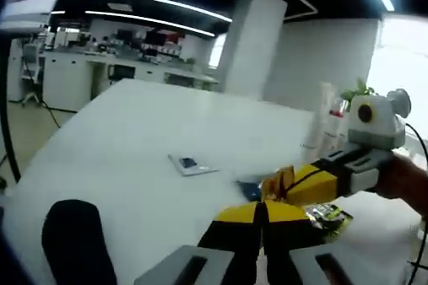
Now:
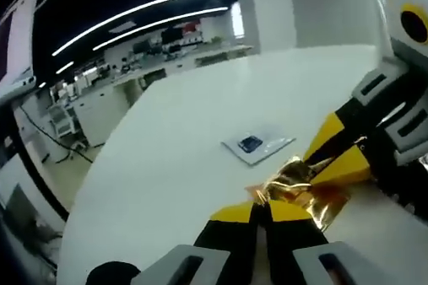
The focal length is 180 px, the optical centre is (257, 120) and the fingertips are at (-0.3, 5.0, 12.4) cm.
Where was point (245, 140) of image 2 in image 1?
[185, 159]
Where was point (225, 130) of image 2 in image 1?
[173, 146]
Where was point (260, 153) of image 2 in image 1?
[193, 170]
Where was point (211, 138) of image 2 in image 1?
[162, 149]
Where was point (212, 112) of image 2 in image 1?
[168, 130]
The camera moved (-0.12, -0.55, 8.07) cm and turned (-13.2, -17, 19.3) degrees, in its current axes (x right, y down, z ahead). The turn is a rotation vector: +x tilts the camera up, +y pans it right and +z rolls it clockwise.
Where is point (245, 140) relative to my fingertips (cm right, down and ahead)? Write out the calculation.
Same point in image 1: (185, 159)
Lens distortion: too large to triangulate
Depth ≈ 20.5 cm
Right of the camera = (x − centre x) × depth / focal length = (245 − 257) × 20.5 / 180 = -1.4 cm
Down from the camera = (y − centre y) × depth / focal length = (140 − 120) × 20.5 / 180 = 2.3 cm
Offset = (right, down, depth) − fingertips = (-1.4, 2.3, 20.5) − (-0.3, 5.0, 12.4) = (-1.1, -2.7, 8.1) cm
Between the fingers? no
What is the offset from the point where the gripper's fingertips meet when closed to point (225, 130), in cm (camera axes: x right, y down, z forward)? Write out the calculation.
Same point in image 1: (173, 146)
Lens distortion: too large to triangulate
Depth ≈ 23.3 cm
Right of the camera = (x − centre x) × depth / focal length = (225 − 257) × 23.3 / 180 = -4.1 cm
Down from the camera = (y − centre y) × depth / focal length = (130 − 120) × 23.3 / 180 = 1.3 cm
Offset = (right, down, depth) − fingertips = (-4.1, 1.3, 23.3) − (-0.3, 5.0, 12.4) = (-3.8, -3.7, 10.9) cm
Between the fingers? no
